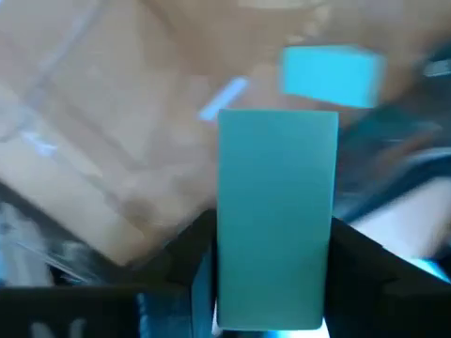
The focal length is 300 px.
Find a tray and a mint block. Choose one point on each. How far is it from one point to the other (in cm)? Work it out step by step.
Tray: pixel (330, 76), depth ≈ 20.2 cm
Mint block: pixel (275, 216), depth ≈ 7.6 cm
Offset in the image plane ≈ 9.1 cm
Depth offset = 20.2 - 7.6 = 12.6 cm
Straight-line distance = √(offset in the image plane² + depth offset²) = √(9.1² + 12.6²) = 15.5 cm
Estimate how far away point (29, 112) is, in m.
0.201
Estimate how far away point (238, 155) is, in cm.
7.4
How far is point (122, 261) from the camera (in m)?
0.276
